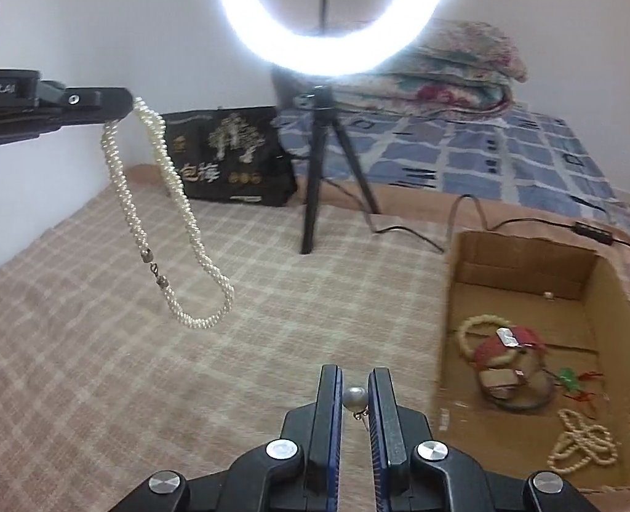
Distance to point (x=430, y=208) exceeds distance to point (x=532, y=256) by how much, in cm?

About 18.8 cm

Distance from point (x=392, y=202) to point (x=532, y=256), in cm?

About 25.1 cm

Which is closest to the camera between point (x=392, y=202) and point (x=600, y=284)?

Point (x=600, y=284)

